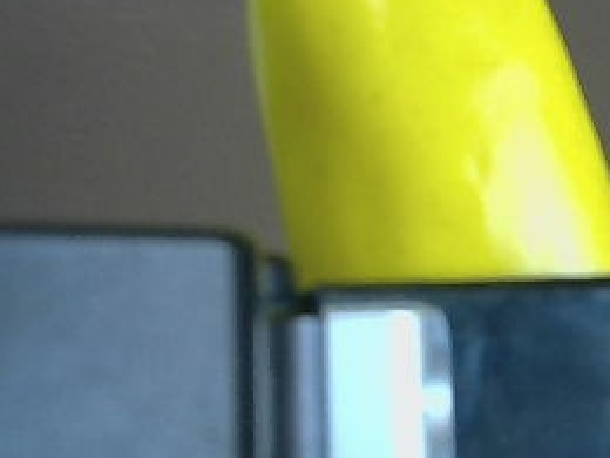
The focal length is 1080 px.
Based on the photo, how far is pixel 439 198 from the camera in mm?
113

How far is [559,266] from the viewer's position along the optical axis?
11.3 centimetres

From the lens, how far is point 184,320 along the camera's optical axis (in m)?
0.09

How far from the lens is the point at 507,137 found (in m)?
0.11

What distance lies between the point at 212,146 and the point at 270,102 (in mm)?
358

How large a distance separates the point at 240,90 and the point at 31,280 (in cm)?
39.6

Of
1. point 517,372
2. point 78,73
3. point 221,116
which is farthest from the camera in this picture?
point 78,73

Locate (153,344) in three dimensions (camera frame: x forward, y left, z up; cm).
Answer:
(8.5, 1.1, -0.9)

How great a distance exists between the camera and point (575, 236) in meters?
0.12

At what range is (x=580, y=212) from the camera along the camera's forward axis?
0.12m

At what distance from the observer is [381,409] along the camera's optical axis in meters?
0.10

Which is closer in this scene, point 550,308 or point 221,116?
point 550,308

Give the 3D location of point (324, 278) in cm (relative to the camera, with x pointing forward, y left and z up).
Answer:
(12.1, -0.2, -0.5)

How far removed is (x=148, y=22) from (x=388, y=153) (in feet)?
1.32

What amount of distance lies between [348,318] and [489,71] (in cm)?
3.2

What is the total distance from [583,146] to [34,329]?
0.06 m

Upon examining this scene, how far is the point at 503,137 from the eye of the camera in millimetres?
113

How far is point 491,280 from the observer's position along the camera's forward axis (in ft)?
0.35

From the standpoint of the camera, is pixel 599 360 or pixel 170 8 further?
pixel 170 8

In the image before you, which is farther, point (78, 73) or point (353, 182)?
point (78, 73)

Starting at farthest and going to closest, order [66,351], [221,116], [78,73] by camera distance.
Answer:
[78,73] > [221,116] > [66,351]

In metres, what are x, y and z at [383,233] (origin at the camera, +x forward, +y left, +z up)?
(0.115, -0.008, -0.001)
